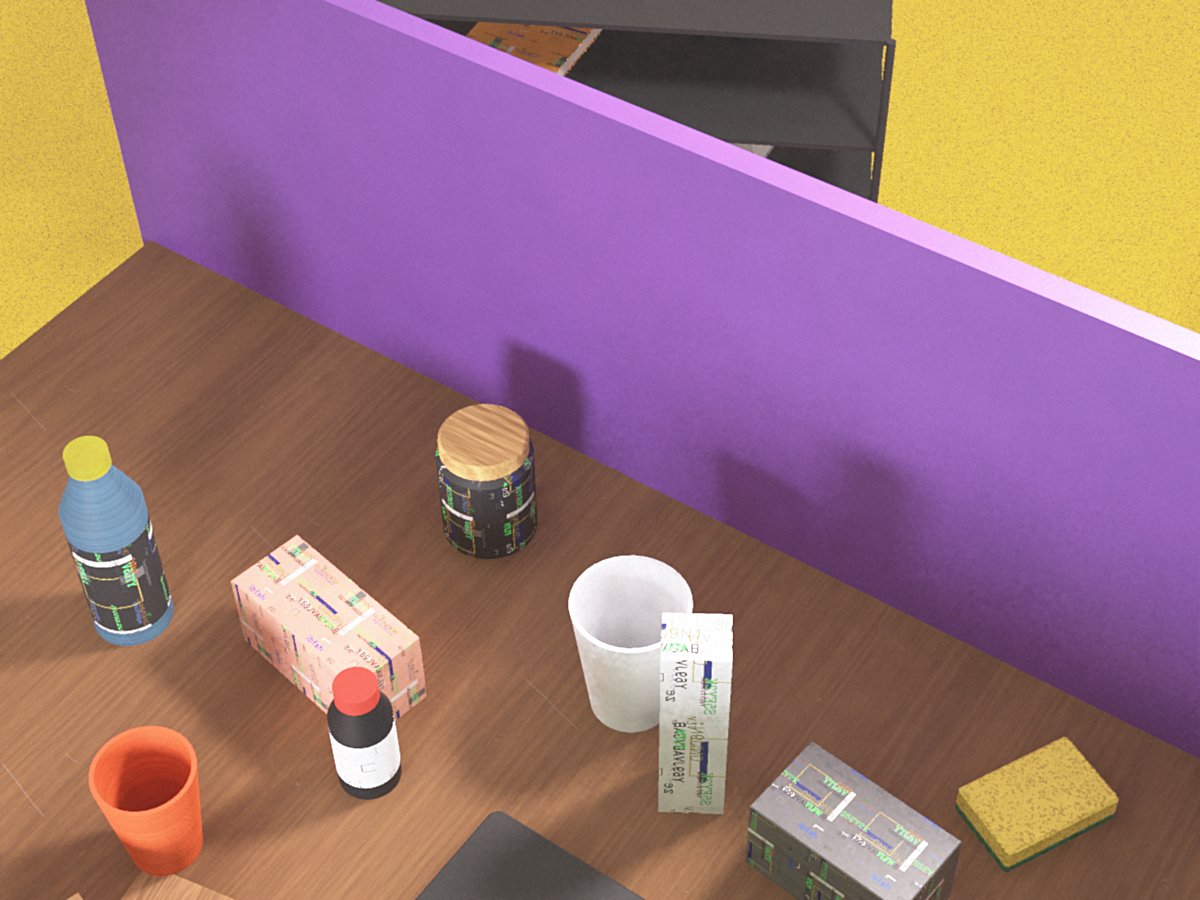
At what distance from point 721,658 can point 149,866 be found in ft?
1.341

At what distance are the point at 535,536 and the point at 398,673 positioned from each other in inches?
7.61

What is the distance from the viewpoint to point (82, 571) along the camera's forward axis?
4.569ft

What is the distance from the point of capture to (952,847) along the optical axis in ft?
4.077

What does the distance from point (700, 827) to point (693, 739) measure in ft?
0.291

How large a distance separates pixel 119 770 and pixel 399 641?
20.4 cm

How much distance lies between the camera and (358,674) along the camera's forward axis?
129.8 centimetres

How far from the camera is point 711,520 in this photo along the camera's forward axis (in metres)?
1.521

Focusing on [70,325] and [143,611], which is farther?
[70,325]

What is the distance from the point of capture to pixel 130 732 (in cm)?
128.5

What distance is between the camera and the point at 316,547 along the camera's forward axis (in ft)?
4.946

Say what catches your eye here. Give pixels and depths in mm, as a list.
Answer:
- sponge (1036,803): 1315 mm
- cup (625,620): 1392 mm

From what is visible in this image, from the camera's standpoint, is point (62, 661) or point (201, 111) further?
point (201, 111)

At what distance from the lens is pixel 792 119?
86.72 inches

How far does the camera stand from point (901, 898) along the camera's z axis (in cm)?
121.9

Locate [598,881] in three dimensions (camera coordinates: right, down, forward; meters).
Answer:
(-0.001, 0.282, 1.293)

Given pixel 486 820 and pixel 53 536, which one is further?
pixel 53 536

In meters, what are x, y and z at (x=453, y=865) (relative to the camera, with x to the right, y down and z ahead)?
(-0.097, 0.274, 1.303)
